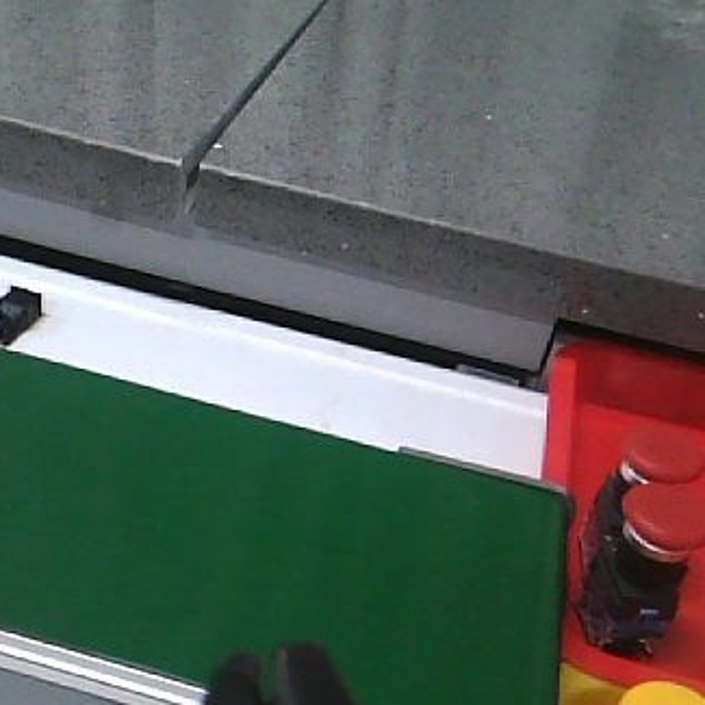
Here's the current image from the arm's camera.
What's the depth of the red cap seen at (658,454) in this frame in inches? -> 18.7 inches
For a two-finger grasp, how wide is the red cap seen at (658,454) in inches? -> 1.4 inches
